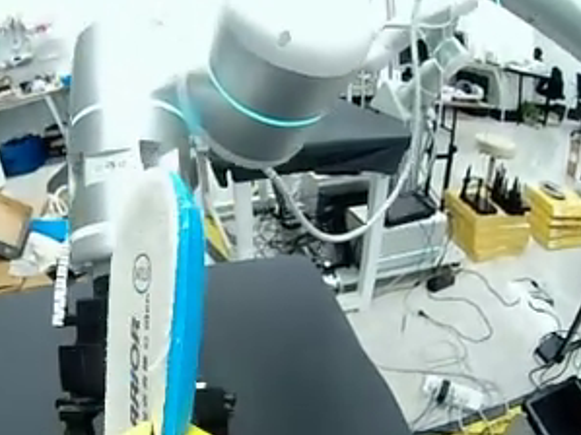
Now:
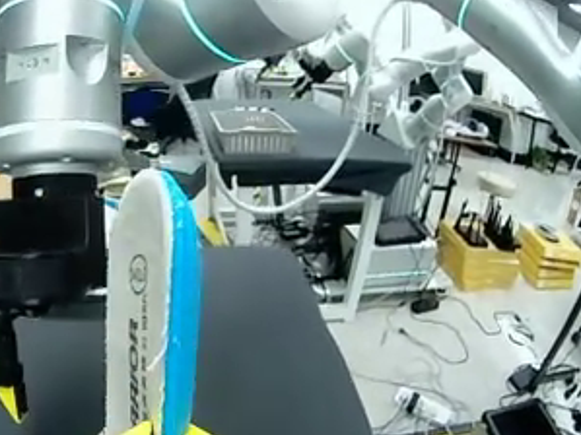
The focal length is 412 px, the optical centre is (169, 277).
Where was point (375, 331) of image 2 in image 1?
[394, 316]
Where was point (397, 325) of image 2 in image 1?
[415, 307]
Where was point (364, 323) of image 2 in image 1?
[381, 309]
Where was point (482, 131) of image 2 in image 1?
[477, 92]
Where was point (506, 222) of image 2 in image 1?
[512, 185]
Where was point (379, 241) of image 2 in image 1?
[389, 222]
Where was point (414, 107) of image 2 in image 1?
[406, 75]
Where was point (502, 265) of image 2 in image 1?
[512, 229]
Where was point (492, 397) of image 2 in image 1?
[521, 372]
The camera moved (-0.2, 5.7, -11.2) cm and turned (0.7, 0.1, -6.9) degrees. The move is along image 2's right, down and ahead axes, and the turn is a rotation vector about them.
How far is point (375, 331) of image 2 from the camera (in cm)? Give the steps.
In image 1: (394, 316)
Lens distortion: too large to triangulate
Estimated depth ≈ 163.1 cm
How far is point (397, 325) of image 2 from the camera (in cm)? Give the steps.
In image 1: (415, 307)
Lens distortion: too large to triangulate
Estimated depth ≈ 164.7 cm
